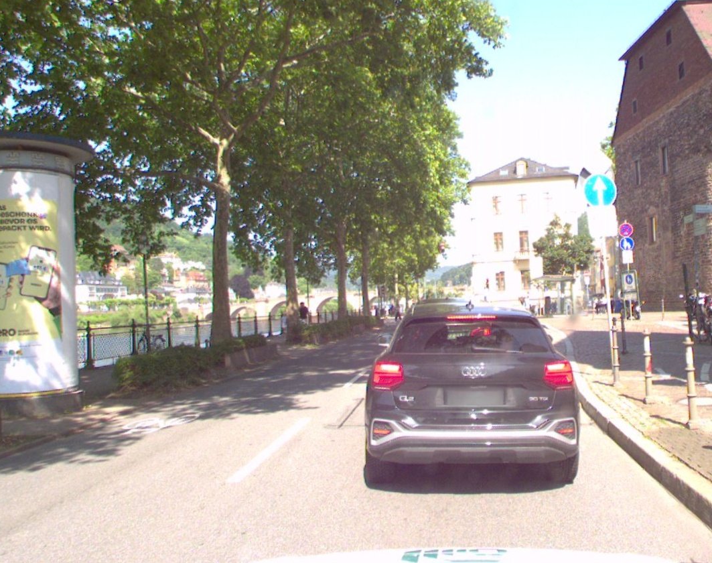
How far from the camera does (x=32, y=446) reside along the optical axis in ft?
28.6

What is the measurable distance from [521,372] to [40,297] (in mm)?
8545

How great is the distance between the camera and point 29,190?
10867 mm

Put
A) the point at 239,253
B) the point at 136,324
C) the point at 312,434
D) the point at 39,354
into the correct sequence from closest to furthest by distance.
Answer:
the point at 312,434 → the point at 39,354 → the point at 136,324 → the point at 239,253

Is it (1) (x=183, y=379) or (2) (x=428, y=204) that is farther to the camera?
(2) (x=428, y=204)

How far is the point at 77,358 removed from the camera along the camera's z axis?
11.5 m

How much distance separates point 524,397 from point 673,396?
408 centimetres

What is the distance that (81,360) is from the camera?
11.4 m

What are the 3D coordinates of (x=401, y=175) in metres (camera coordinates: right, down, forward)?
(2.28, -4.75, 29.78)

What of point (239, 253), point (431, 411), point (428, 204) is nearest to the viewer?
point (431, 411)

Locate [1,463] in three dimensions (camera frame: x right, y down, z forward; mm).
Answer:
(-3909, 2033, 7896)

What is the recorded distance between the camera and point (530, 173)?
67.6m

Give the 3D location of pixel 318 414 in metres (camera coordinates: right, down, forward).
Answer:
(-0.44, 1.78, 8.91)

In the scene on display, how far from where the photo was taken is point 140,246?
2125 cm

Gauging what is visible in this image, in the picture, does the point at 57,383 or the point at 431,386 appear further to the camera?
the point at 57,383

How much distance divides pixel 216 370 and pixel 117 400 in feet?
16.9

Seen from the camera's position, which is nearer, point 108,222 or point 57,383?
point 57,383

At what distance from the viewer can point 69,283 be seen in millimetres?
11315

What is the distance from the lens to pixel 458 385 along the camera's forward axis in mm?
4989

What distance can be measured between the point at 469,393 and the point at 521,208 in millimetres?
65098

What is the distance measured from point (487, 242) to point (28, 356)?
6065 centimetres

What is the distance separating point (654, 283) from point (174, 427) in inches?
1748

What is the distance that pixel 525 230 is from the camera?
66.8 metres
